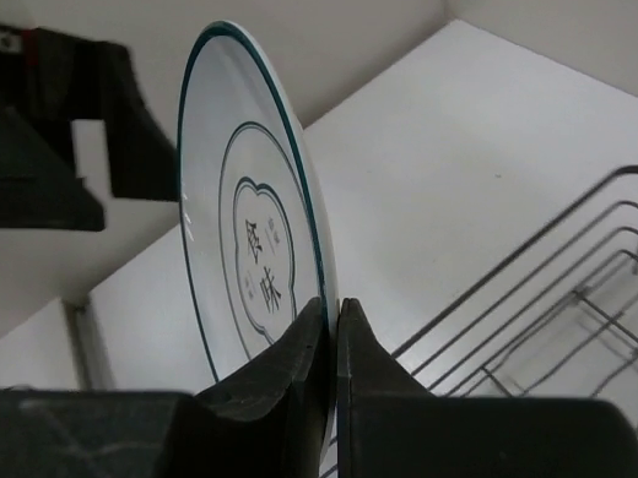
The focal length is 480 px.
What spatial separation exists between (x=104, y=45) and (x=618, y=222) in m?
0.470

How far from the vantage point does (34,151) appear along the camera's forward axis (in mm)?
225

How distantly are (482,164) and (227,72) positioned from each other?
447 millimetres

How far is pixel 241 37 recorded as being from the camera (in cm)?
15.4

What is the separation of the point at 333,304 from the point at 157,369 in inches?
20.55

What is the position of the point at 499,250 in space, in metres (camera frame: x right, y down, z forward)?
(0.191, 0.012, 0.495)

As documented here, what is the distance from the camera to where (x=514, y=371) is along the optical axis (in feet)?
1.382

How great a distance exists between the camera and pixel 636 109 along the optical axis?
0.523 m

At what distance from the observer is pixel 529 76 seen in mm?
619

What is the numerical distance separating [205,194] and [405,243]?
0.340 metres

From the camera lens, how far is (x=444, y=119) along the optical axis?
25.06 inches

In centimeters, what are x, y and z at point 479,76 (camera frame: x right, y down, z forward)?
(22.2, -22.6, 65.6)

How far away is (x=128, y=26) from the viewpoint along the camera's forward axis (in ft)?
1.882

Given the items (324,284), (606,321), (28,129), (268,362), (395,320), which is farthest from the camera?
(395,320)

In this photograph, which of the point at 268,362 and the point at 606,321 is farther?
the point at 606,321

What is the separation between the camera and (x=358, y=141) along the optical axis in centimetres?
67.8

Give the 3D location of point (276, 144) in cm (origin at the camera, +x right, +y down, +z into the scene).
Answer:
(-1.4, -3.3, 16.9)

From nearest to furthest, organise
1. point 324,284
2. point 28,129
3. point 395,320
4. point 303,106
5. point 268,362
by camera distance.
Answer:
point 268,362, point 324,284, point 28,129, point 395,320, point 303,106

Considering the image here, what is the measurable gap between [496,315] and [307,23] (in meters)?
0.467

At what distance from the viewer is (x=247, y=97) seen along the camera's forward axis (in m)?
0.178

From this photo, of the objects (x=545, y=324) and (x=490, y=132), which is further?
(x=490, y=132)

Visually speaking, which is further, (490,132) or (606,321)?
(490,132)

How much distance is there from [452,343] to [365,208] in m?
0.212
